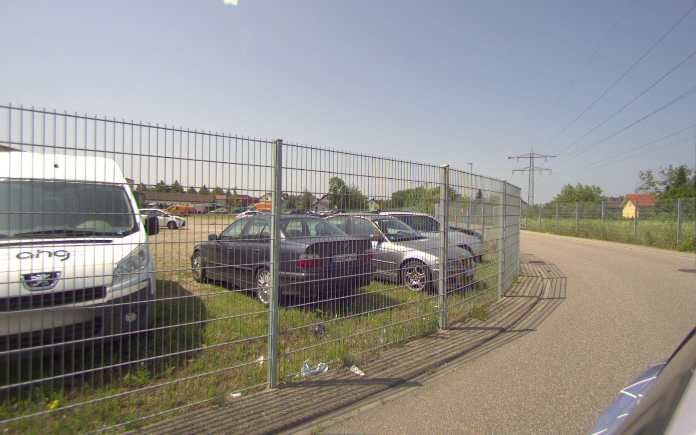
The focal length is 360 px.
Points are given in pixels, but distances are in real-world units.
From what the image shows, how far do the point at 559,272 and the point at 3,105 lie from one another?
10825 millimetres

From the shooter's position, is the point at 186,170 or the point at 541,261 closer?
the point at 186,170

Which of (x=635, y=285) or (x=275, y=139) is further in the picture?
(x=635, y=285)

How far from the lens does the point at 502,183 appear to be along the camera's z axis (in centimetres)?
660

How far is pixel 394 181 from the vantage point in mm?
4024

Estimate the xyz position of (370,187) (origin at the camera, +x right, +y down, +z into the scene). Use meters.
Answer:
(0.28, -0.26, 3.75)

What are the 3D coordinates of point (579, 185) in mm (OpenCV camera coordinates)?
(47450, -5385, 72466)

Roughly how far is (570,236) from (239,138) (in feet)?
77.4

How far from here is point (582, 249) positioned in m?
14.6

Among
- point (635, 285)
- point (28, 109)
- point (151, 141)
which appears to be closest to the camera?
point (28, 109)

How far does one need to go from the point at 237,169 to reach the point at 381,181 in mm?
1584

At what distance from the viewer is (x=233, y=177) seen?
9.48 feet

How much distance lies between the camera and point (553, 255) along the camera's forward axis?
503 inches

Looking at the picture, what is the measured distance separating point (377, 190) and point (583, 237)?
68.7 ft

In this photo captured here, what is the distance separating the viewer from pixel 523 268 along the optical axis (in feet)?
31.4

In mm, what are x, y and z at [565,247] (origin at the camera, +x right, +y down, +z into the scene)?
(9678, 1407, 15685)

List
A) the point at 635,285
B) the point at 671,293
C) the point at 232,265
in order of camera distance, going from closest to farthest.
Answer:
1. the point at 232,265
2. the point at 671,293
3. the point at 635,285

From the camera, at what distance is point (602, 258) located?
1200 centimetres

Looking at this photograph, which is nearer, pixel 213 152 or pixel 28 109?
pixel 28 109

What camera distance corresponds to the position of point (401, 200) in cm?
404

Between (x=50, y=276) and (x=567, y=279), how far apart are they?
9379mm

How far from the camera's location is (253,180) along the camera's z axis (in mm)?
2906

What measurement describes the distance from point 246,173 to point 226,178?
0.17 meters
